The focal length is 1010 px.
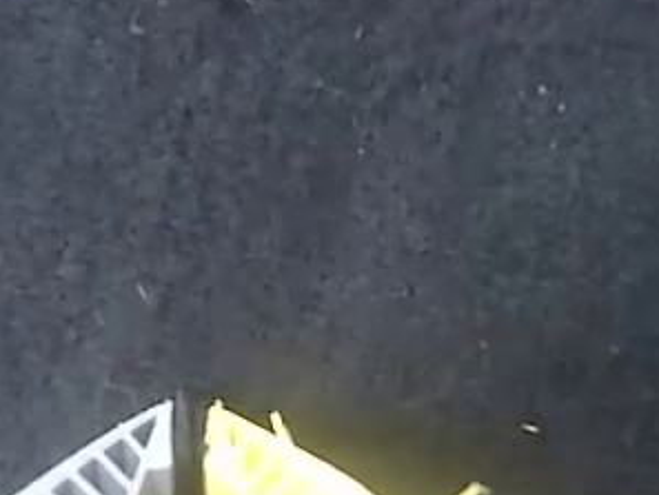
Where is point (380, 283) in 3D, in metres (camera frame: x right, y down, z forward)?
(0.006, 0.004, 0.120)

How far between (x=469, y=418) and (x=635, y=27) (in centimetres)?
5.0

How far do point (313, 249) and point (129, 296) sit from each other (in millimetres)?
23

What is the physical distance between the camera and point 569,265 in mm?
120

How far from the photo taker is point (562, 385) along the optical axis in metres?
0.12

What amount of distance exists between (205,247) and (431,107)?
0.03m

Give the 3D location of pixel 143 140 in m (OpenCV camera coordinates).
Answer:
(-0.023, -0.013, 0.123)

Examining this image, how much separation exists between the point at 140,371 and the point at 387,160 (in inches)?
1.54

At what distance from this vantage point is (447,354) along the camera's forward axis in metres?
0.12

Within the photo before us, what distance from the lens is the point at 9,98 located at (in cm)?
12.4

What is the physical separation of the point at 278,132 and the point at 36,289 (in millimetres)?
35

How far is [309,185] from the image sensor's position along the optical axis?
122 millimetres

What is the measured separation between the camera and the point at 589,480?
0.388 feet

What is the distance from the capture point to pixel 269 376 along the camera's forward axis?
0.12 m

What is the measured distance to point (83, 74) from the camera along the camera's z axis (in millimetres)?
123

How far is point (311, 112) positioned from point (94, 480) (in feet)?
0.16

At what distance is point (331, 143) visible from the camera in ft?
0.40

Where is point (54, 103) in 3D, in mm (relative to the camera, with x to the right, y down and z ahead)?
(-34, -18, 123)
